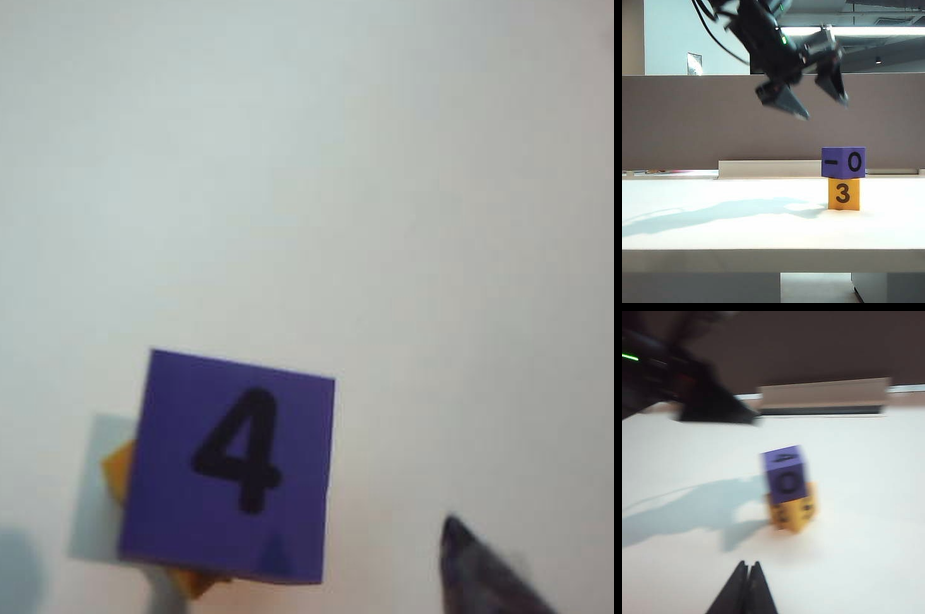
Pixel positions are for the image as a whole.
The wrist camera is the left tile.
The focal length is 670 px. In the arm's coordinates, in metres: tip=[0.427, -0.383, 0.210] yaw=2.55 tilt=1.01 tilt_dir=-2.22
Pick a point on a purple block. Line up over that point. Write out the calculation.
Purple block: at (231, 466)
Where the gripper would land: (162, 605)
Offset right in the picture ≈ 0.014 m
Offset up in the picture ≈ 0.028 m
Picture right, in the arm's axes = (cos(yaw), sin(yaw)) = (cos(2.55), sin(2.55)) = (-0.830, 0.558)
Picture up, in the arm's axes = (-sin(yaw), cos(yaw)) = (-0.558, -0.830)
Move = offset right × picture right + offset up × picture up = 0.014 × (-0.830, 0.558) + 0.028 × (-0.558, -0.830) = (-0.027, -0.015) m
Target = tip + move = (0.427, -0.383) + (-0.027, -0.015) = (0.400, -0.398) m
Length of the move = √((-0.027)² + (-0.015)²) = 0.031 m
Lined up before moving (within 0.02 m)? 0.031 ≥ 0.02, so no
